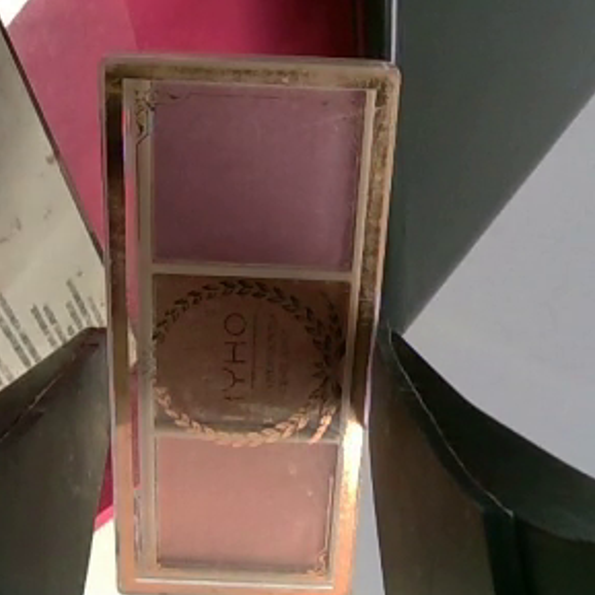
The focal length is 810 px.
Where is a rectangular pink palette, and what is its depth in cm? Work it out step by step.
Location: (248, 169)
Opposite edges: (111, 326), (372, 331)
Apparent size = √((372 − 111)² + (331 − 326)²) = 261 px
True size ≈ 4.4 cm
Depth = focal length × true size ÷ apparent size = 810 × 4.4 ÷ 261 = 13.7 cm
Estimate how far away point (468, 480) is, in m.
0.079
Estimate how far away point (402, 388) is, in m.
0.111
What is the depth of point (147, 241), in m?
0.130
